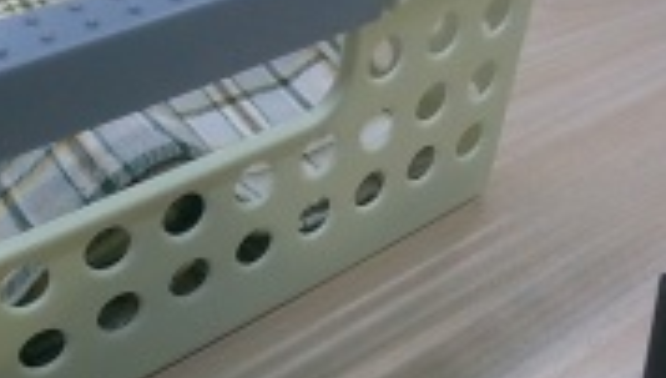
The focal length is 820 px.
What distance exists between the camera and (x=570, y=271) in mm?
189

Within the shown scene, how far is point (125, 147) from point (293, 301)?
0.055m

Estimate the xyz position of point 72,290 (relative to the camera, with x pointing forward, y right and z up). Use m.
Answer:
(0.131, -0.044, -0.017)

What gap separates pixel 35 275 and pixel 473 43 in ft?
0.318

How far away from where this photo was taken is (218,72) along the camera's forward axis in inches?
4.41

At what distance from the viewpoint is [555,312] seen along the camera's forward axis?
178 mm

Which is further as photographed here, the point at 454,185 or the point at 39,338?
the point at 454,185

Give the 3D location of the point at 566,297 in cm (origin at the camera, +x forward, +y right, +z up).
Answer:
(18.2, 5.0, -2.4)

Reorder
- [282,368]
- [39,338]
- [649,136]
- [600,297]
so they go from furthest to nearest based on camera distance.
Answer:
1. [649,136]
2. [600,297]
3. [282,368]
4. [39,338]

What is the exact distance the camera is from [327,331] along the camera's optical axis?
6.74 inches

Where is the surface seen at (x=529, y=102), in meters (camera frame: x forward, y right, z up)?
(0.248, 0.056, 0.025)

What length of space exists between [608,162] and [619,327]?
0.062m

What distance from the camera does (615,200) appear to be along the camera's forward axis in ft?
0.692

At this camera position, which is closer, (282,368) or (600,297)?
(282,368)

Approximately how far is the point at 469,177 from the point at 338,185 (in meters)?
0.045

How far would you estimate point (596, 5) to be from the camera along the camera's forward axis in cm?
30.4

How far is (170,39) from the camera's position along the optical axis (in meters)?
0.104

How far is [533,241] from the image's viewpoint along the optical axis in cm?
19.8

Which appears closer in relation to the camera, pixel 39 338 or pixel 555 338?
pixel 39 338

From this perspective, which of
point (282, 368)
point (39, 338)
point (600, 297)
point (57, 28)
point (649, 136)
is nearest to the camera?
point (57, 28)

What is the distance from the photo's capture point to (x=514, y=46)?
0.180 metres

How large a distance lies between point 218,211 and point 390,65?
4.5 centimetres

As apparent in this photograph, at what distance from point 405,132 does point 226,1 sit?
71mm
